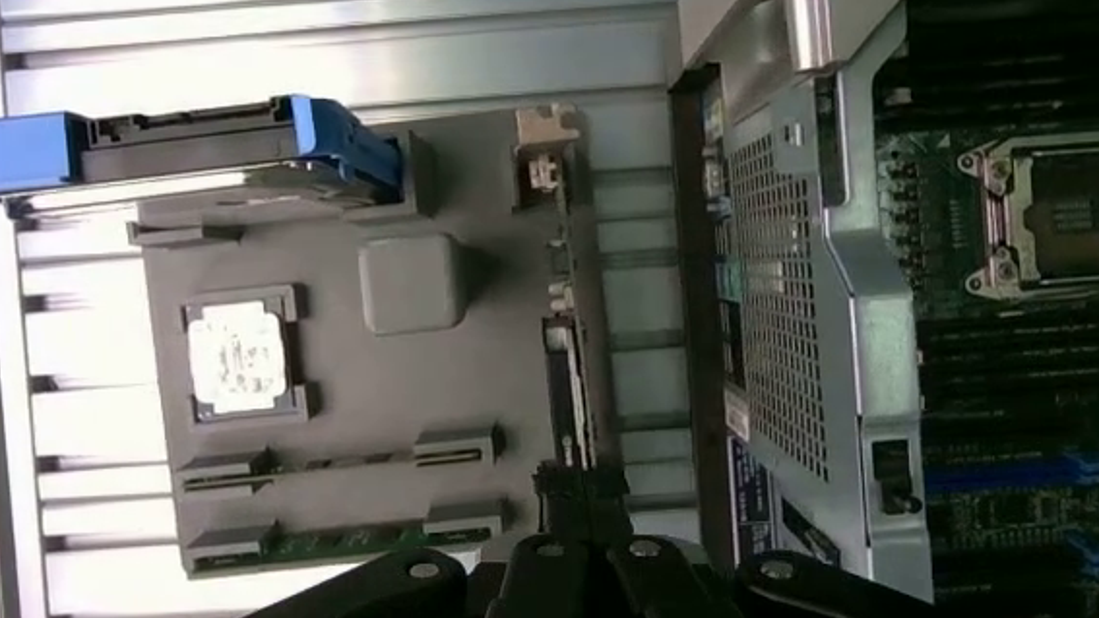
If a photographer sorted just the blue bracket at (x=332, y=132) and the silver processor chip at (x=237, y=355) into near and far layers, would the silver processor chip at (x=237, y=355) go in the foreground or the background? Answer: the background
For the blue bracket and the silver processor chip at (x=237, y=355) to be equally far from the camera by moving only the silver processor chip at (x=237, y=355), should the silver processor chip at (x=237, y=355) go toward the camera or away from the camera? Answer: toward the camera
